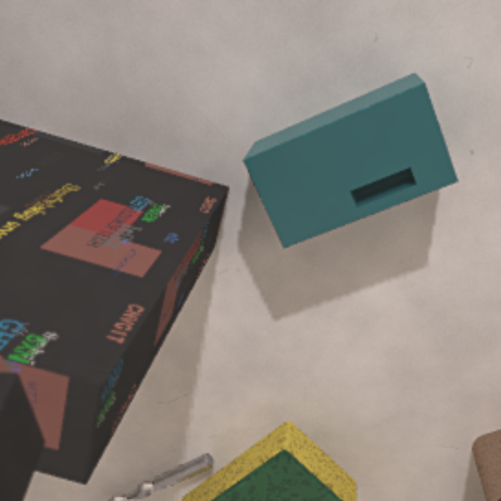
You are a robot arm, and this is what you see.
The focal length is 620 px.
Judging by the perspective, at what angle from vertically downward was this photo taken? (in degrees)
22
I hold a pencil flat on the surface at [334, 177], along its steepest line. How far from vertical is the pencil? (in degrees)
90
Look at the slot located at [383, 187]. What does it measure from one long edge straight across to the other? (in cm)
0.8
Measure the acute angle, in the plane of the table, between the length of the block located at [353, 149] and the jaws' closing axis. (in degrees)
25
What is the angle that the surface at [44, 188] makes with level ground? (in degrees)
90
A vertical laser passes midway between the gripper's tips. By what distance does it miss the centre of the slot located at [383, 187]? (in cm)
2.6
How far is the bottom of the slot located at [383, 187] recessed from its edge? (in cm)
1.5
